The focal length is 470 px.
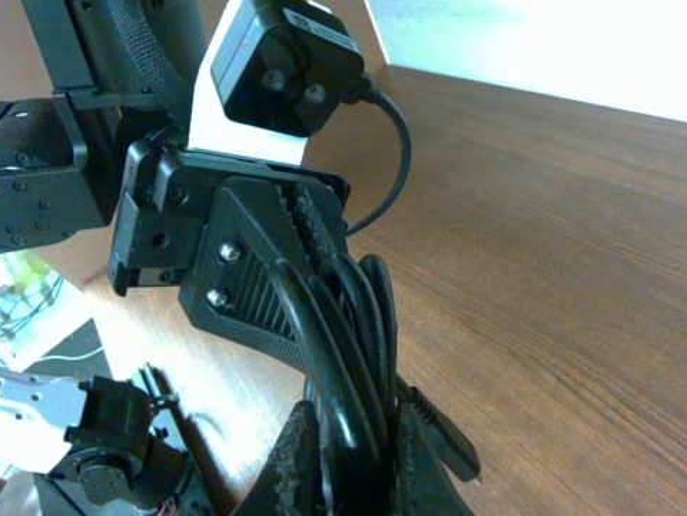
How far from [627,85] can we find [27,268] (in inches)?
103.87

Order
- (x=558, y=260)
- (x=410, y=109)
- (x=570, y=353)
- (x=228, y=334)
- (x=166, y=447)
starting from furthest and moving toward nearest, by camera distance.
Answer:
(x=410, y=109) > (x=558, y=260) > (x=166, y=447) > (x=570, y=353) > (x=228, y=334)

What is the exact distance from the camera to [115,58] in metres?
0.216

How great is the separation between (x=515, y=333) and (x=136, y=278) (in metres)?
0.406

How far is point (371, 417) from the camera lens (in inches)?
3.33

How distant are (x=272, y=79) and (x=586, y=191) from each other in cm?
53.8

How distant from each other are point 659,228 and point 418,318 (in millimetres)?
291

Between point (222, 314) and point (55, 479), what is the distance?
0.335 meters

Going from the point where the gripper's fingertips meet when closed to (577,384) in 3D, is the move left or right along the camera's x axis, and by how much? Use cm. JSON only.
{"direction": "right", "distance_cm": 21.7}

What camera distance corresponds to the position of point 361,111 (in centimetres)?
96.9

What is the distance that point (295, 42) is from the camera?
0.520ft

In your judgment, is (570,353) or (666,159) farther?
(666,159)

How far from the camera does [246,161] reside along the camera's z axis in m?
0.196

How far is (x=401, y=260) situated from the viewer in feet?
2.069

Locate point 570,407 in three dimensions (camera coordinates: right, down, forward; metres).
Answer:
(0.210, 0.138, 0.416)

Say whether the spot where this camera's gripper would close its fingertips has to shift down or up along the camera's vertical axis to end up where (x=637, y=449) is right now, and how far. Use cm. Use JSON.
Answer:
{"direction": "down", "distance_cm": 12.5}

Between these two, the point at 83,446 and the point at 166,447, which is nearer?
the point at 83,446

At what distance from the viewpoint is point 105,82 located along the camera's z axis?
22.3cm

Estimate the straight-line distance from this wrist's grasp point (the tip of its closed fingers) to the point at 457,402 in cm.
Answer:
40.1

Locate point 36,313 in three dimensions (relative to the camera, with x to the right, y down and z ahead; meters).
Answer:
(-1.571, 0.283, 2.449)

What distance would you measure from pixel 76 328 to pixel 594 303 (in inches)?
100.87

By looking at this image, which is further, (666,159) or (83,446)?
(666,159)

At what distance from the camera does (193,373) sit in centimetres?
63.9

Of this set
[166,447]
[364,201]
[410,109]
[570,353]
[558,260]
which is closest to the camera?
[570,353]

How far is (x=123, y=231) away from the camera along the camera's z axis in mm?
185

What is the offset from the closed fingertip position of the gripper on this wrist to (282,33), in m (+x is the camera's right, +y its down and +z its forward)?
(-0.025, -0.109, 0.059)

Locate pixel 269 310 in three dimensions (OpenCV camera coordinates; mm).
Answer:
(-28, 20, 178)
